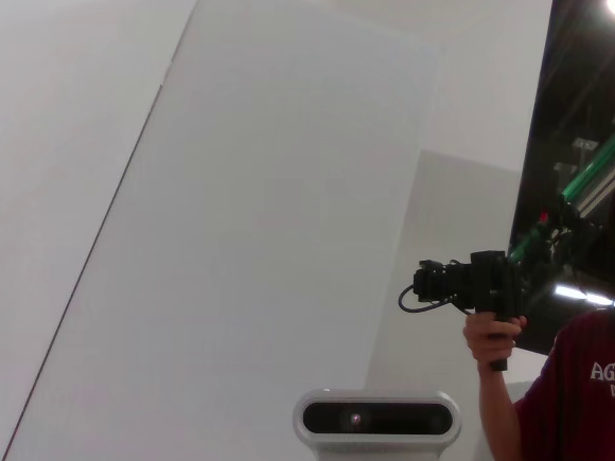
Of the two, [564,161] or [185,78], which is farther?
[564,161]

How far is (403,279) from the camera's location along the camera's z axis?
1.885 m

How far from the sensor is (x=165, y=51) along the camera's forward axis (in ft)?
3.042

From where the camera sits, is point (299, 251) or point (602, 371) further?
point (602, 371)

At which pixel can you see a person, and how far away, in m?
[605,389], 1.048 m

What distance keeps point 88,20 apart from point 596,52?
379.1cm

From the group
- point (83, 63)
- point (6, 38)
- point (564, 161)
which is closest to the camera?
point (6, 38)

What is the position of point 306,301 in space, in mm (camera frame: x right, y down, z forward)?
(-1, 98, 883)

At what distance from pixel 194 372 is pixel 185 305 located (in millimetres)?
88

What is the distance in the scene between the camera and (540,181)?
17.239 ft

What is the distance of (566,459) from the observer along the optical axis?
107.8 centimetres

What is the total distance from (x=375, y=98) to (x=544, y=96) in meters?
3.785

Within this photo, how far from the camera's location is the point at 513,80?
208.3 centimetres

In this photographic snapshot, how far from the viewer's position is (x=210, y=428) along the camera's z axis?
32.02 inches

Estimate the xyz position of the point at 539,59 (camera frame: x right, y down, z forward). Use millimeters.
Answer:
(752, -555, 2110)

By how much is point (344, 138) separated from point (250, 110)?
0.472ft

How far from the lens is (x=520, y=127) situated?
203.4 centimetres

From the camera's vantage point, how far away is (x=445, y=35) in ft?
6.904
